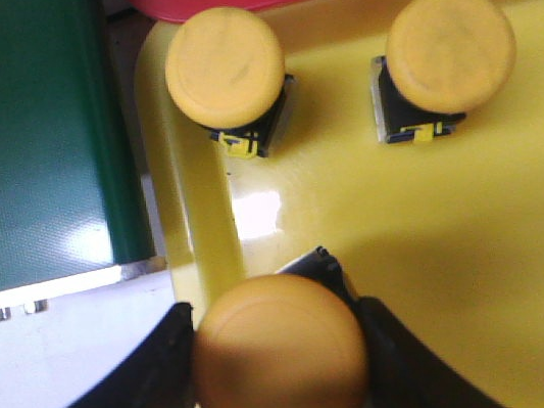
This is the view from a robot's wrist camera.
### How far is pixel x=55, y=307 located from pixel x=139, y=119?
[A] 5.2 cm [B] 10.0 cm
[B]

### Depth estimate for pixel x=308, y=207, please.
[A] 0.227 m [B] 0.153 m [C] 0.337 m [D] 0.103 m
[A]

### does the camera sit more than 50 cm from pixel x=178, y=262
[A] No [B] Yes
[A]

